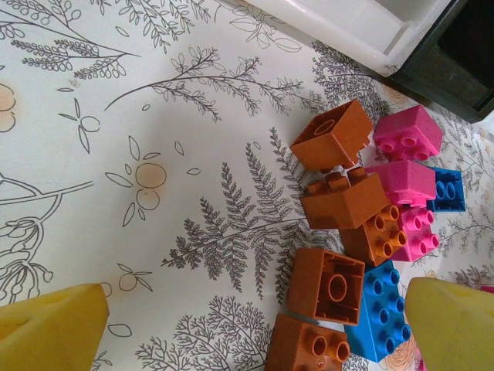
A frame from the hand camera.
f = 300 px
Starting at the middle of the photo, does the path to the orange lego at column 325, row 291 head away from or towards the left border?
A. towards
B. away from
B
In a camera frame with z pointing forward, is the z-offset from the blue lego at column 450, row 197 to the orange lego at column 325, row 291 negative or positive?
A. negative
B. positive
A
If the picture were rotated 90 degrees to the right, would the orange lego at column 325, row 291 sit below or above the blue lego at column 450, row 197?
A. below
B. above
B
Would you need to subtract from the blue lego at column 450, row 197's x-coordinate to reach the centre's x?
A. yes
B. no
A
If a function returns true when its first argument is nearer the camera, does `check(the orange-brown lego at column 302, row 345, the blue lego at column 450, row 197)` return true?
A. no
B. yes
B
